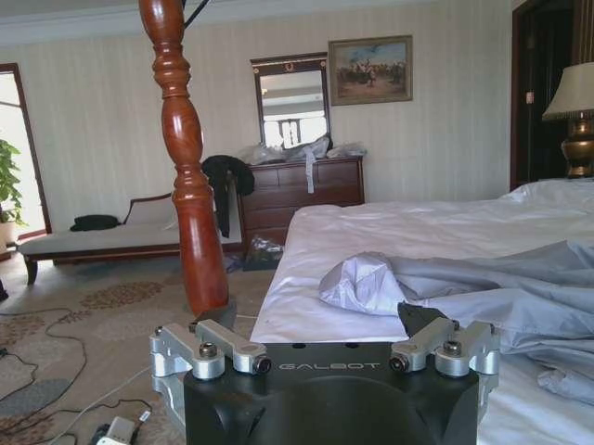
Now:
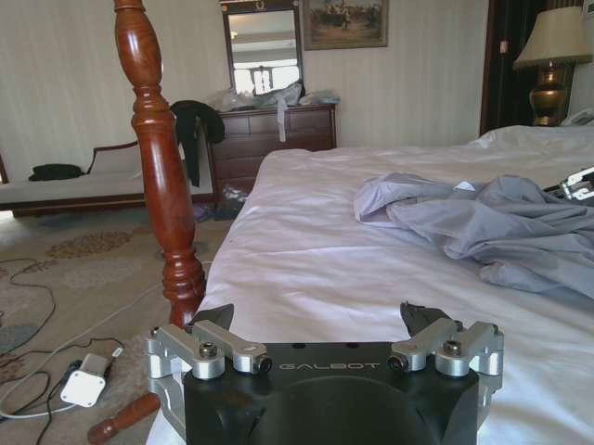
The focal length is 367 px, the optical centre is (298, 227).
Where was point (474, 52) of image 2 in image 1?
[500, 103]
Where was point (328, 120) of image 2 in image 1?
[355, 171]
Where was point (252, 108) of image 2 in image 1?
[282, 161]
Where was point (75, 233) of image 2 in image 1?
[109, 282]
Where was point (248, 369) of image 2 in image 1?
moved
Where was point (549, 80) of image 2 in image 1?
[581, 131]
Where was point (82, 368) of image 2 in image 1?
[109, 434]
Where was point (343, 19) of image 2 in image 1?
[369, 76]
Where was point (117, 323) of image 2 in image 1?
[145, 380]
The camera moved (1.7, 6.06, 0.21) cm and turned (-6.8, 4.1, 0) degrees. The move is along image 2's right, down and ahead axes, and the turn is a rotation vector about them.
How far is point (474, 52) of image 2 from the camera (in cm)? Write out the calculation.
Same point in image 1: (500, 103)
Lens distortion: small
With the camera's turn undone = (500, 103) rotated by (6.8, -4.1, 0) degrees = (476, 58)
Disparity in y = 58 - 52 = 6 px, too small to triangulate
Depth ~ 360.0 cm
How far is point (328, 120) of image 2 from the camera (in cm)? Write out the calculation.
Same point in image 1: (355, 171)
Lens distortion: small
With the camera's turn undone = (355, 171) rotated by (6.8, -4.1, 0) degrees = (329, 126)
Disparity in y = 126 - 120 = 6 px, too small to triangulate
Depth ~ 325.3 cm
